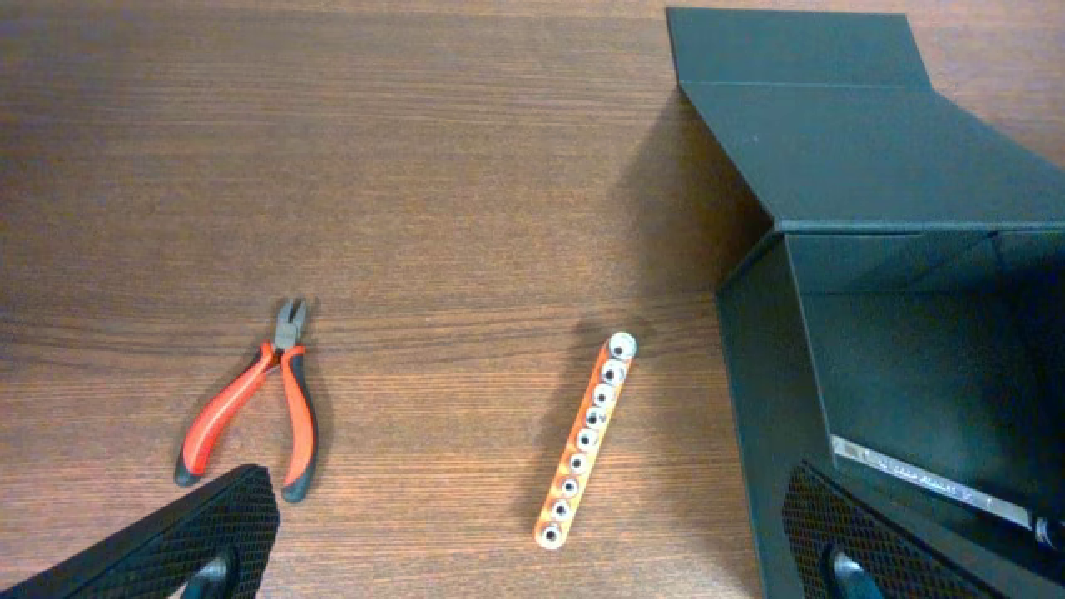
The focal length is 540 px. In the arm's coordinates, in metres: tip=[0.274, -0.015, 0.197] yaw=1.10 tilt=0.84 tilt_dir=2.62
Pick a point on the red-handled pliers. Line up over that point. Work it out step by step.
Red-handled pliers: pixel (278, 351)
Spot straight below the gripper: (509, 509)
Error right in the image: about -0.129 m
Error up in the image: about 0.080 m
Image right, in the arm's axes = (cos(yaw), sin(yaw)) = (cos(1.10), sin(1.10)) = (0.454, 0.891)
Image up, in the arm's axes = (-sin(yaw), cos(yaw)) = (-0.891, 0.454)
Move = error right * image right + error up * image up = -0.129 * (0.454, 0.891) + 0.080 * (-0.891, 0.454) = (-0.130, -0.079) m
Target = tip + move = (0.274, -0.015) + (-0.130, -0.079) = (0.144, -0.094) m
Distance to move = sqrt((-0.130)^2 + (-0.079)^2) = 0.152 m
Lined up before the move (within 0.02 m)? 0.152 >= 0.02, so no
